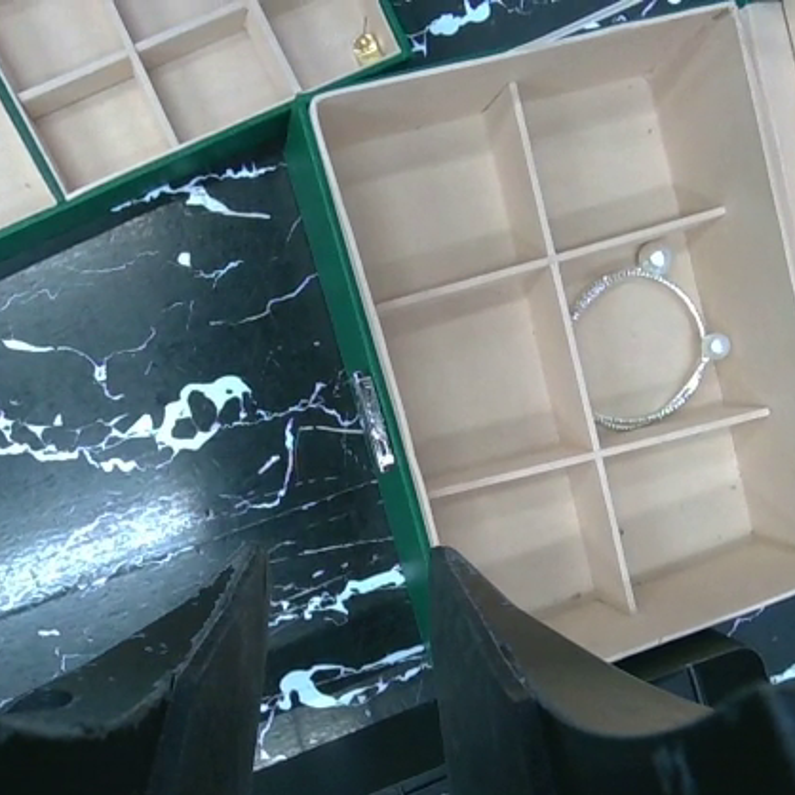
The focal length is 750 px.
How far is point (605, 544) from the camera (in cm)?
31.4
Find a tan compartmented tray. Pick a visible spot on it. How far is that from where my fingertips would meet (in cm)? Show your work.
Where the fingertips would meet: pixel (346, 561), depth ~ 14.9 cm
Tan compartmented tray: pixel (497, 181), depth ~ 31.7 cm
Forward = object depth - fingertip depth = 31.7 - 14.9 = 16.8 cm
Right of the fingertips ~ 6.2 cm
Down from the fingertips ~ -14.0 cm
Straight-line distance = sqrt(forward**2 + right**2 + down**2) = sqrt(16.8**2 + 6.2**2 + (-14.0)**2) = 22.7 cm
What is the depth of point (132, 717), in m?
0.065
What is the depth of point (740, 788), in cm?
3.6
